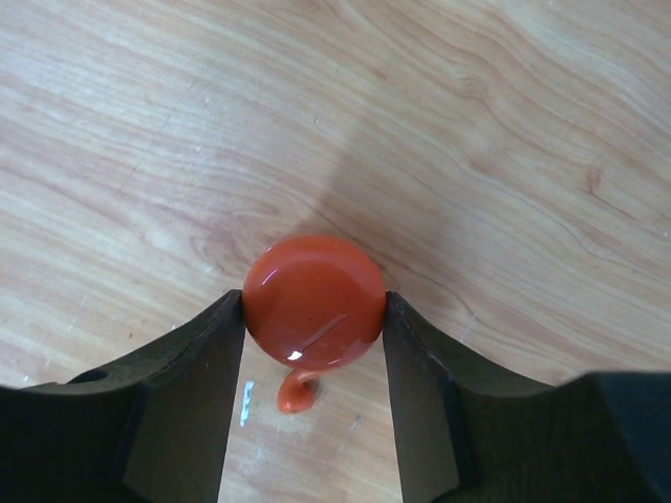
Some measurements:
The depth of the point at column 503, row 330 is 16.3 cm.
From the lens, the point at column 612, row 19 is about 12.4 cm away.
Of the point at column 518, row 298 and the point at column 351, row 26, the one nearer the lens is the point at column 351, row 26.
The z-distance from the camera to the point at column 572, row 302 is 15.7 cm.
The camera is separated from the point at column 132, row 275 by 16.6 cm.
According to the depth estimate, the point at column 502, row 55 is 12.9 cm from the camera.
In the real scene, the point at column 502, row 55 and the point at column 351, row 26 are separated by 4.9 cm, point to point.
